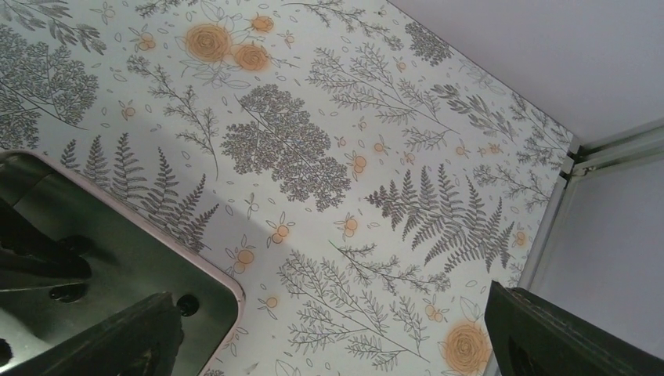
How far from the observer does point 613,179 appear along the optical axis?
0.35m

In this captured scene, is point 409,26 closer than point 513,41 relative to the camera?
No

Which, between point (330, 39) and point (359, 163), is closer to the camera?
point (359, 163)

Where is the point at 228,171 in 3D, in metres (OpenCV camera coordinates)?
(-0.090, -0.016, 0.287)

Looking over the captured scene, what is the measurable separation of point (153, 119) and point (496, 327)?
0.29m

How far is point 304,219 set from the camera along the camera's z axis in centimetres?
29.4

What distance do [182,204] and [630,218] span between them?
400 millimetres

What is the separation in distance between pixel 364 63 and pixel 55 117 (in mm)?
273

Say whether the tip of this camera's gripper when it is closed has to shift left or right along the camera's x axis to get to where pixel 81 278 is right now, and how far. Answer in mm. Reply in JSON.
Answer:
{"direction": "left", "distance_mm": 156}

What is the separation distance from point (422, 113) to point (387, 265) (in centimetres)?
15.8

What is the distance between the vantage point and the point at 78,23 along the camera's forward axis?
0.28 m

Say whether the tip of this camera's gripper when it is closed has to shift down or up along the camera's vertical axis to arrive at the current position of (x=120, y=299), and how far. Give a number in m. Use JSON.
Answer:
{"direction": "down", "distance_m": 0.046}

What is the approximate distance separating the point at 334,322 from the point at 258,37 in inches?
10.61

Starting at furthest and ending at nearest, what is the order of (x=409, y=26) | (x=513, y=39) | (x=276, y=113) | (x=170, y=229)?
1. (x=409, y=26)
2. (x=513, y=39)
3. (x=276, y=113)
4. (x=170, y=229)

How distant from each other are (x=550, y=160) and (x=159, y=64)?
40.5 centimetres

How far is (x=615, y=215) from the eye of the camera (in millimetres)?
324

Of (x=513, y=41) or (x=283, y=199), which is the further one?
(x=513, y=41)

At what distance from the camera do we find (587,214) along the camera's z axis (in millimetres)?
354

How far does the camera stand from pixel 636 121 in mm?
334

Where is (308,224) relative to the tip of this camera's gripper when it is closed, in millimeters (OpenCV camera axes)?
(-24, -5, 198)

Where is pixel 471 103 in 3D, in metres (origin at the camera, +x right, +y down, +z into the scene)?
(0.148, -0.094, 0.360)

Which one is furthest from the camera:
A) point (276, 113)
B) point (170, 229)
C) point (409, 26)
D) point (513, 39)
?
point (409, 26)

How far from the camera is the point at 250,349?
10.34 inches

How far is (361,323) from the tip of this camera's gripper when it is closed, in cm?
20.8

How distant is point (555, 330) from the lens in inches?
2.74

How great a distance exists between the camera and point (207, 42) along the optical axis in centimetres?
30.7

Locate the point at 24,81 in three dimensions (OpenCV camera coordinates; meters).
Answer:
(-0.246, -0.087, 0.266)
